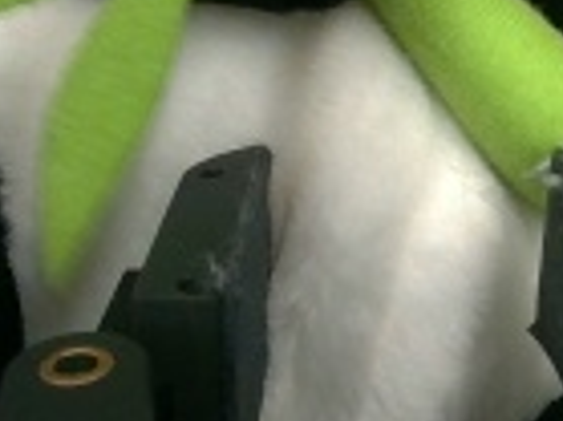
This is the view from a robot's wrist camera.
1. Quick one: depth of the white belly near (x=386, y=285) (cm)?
9.6 cm
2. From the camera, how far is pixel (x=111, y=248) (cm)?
9.8 cm
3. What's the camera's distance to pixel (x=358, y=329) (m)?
0.096 m
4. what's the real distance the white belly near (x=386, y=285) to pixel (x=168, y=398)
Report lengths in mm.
33 mm
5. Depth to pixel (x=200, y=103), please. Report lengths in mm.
100 mm
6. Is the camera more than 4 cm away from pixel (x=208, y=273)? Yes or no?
Yes
